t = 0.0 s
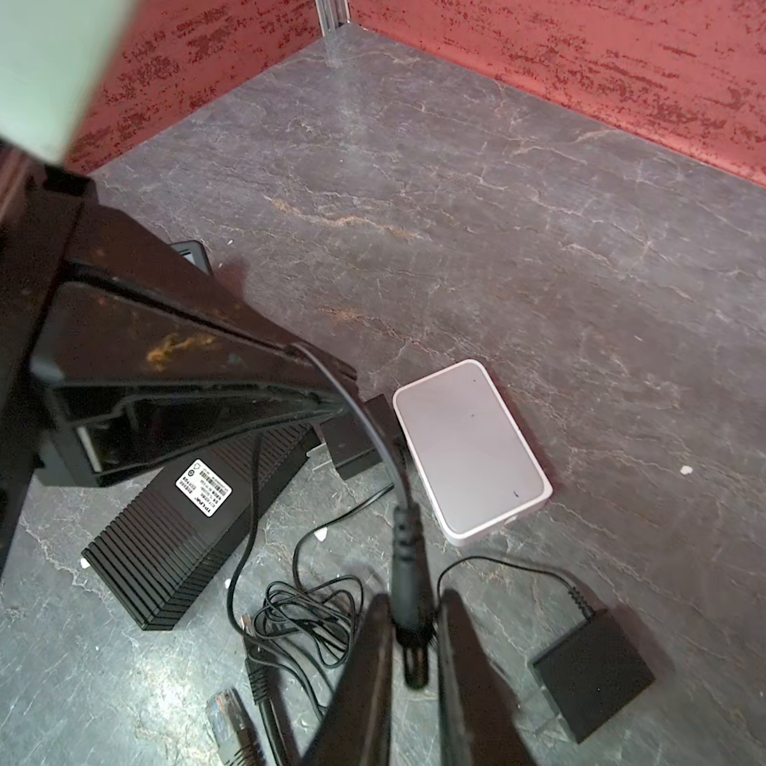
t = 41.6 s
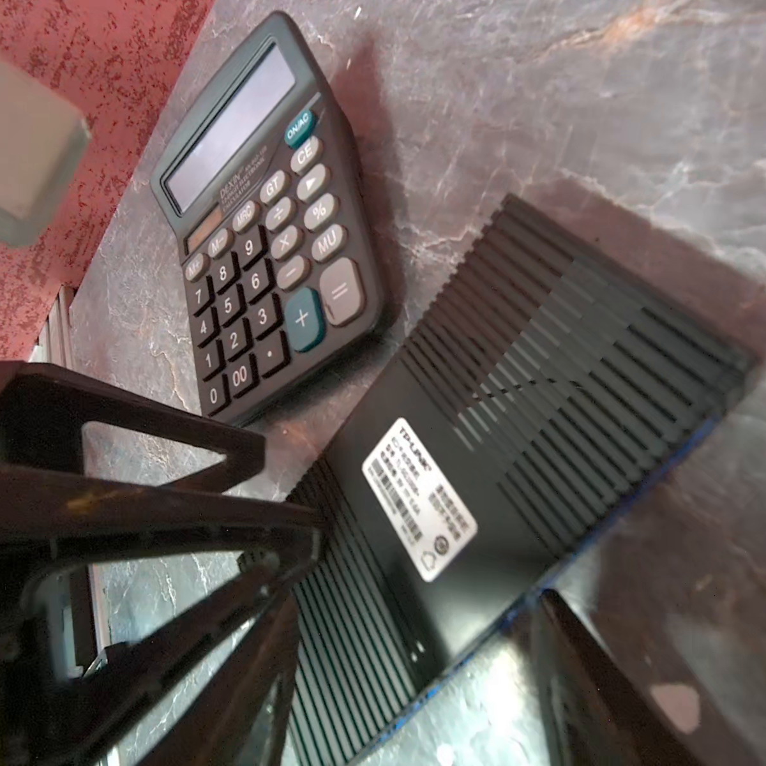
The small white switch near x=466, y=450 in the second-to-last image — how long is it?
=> 104 mm
